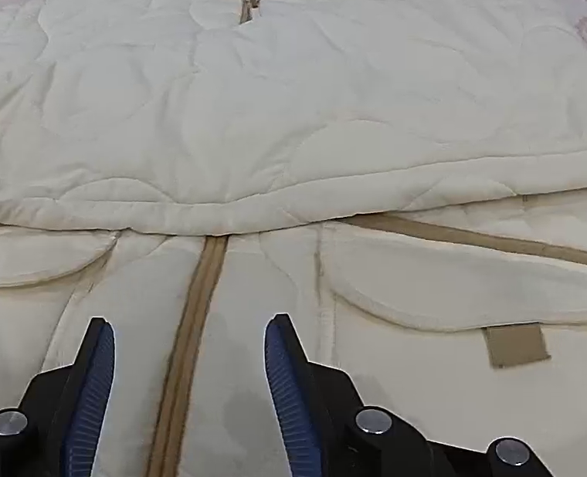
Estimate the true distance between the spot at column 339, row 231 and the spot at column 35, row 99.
22.3 cm
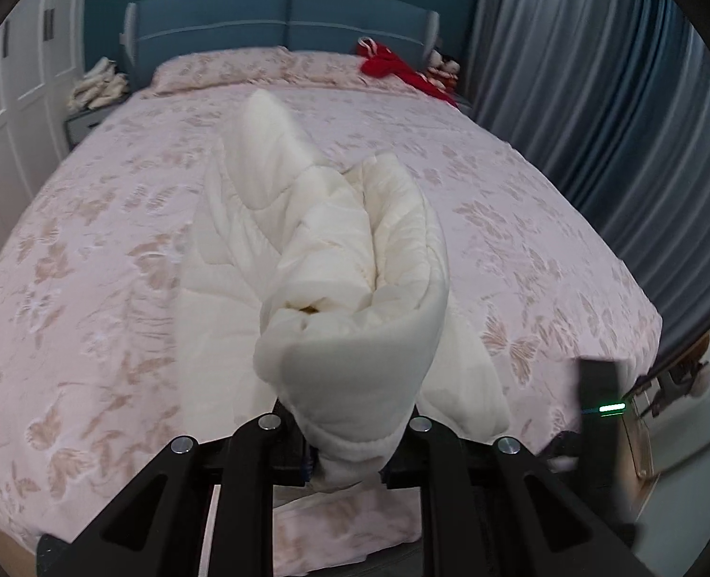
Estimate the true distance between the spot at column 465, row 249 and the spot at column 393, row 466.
48.5 cm
